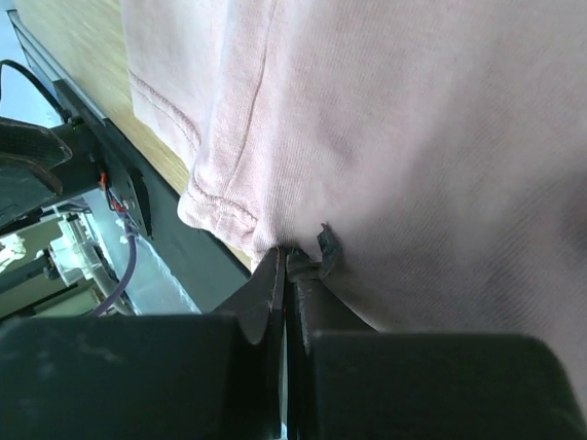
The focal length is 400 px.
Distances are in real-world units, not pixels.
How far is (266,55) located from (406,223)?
2.23 inches

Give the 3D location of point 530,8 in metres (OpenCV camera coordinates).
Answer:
(0.035, -0.031, 0.058)

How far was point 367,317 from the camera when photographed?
116mm

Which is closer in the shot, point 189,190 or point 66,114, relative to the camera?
point 189,190

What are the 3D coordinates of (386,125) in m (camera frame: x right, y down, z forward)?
(0.020, -0.020, 0.086)

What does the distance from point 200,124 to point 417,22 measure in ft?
0.360

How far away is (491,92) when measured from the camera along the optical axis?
67mm

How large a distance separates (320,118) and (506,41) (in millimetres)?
44

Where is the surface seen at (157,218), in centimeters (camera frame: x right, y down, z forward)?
(-10.4, -0.1, 30.8)

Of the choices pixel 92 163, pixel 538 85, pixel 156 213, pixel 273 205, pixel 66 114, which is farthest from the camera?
pixel 66 114

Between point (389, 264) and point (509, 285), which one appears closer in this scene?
point (509, 285)

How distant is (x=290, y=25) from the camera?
93 mm

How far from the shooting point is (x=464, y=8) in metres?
0.065

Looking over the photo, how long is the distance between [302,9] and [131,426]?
0.086m

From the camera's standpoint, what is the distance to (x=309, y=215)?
0.117 m

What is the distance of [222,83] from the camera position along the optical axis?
0.388ft

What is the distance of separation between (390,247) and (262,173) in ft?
0.158

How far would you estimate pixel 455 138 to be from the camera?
0.246 ft

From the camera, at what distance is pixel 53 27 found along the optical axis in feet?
1.128

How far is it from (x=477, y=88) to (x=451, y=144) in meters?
0.011

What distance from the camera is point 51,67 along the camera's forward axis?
429mm

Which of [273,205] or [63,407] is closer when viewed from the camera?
[63,407]

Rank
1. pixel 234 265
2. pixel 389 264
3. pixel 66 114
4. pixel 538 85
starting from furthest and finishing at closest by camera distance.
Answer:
pixel 66 114 > pixel 234 265 > pixel 389 264 > pixel 538 85
